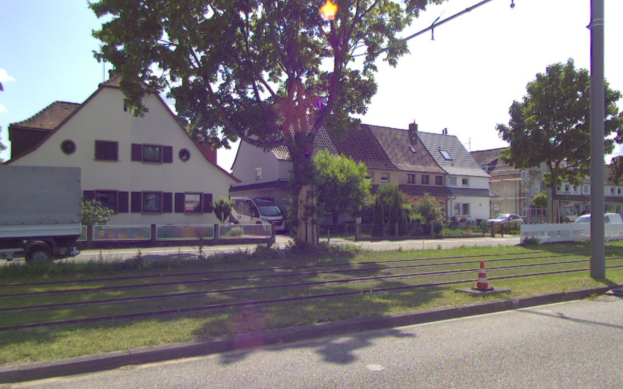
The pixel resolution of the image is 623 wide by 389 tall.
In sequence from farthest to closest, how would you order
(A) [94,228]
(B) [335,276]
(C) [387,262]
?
1. (A) [94,228]
2. (C) [387,262]
3. (B) [335,276]

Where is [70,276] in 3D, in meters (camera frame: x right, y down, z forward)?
(-5.53, 1.82, 10.52)

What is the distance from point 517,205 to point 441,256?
42573mm

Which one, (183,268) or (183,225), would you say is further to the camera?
(183,225)

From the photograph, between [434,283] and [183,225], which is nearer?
[434,283]

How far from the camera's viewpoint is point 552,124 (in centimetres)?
2543

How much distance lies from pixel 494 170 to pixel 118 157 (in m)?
43.9

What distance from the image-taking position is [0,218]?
12.2 meters

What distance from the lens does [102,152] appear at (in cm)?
2651

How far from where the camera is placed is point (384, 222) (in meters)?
34.8

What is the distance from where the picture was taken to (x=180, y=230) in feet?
90.2

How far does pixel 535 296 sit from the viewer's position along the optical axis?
872 centimetres

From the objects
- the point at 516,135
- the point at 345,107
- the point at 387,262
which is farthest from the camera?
the point at 516,135

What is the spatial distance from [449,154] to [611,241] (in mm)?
27009

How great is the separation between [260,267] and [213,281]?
2.67 metres

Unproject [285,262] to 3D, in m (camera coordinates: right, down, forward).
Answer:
(-0.79, 1.97, 14.07)

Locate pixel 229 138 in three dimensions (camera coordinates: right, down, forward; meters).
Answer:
(-4.08, -2.66, 23.08)

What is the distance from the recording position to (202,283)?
390 inches

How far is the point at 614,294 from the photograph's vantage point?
9.35 m

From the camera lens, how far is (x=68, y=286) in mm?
9139

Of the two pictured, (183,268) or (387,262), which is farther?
(387,262)

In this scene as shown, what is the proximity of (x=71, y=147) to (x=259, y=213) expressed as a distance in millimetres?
13295

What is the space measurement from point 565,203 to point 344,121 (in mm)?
41699
